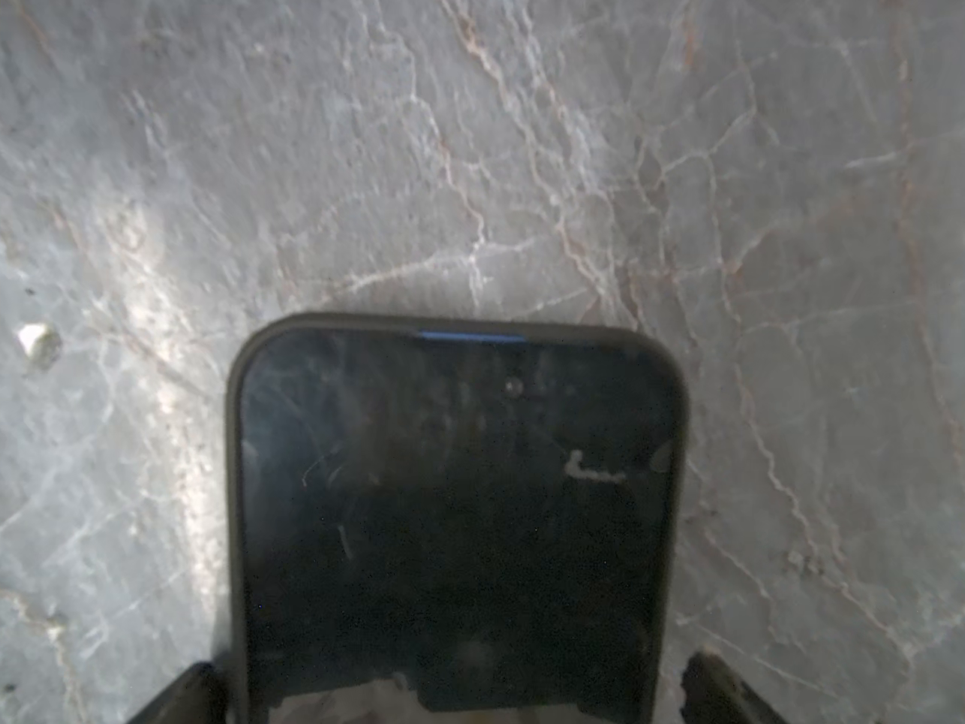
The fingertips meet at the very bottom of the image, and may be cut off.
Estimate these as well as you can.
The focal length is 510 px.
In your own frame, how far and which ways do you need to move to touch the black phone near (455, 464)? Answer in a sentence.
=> The black phone is 0.1 inches to the right, 1.6 inches up and 0.4 inches forward.
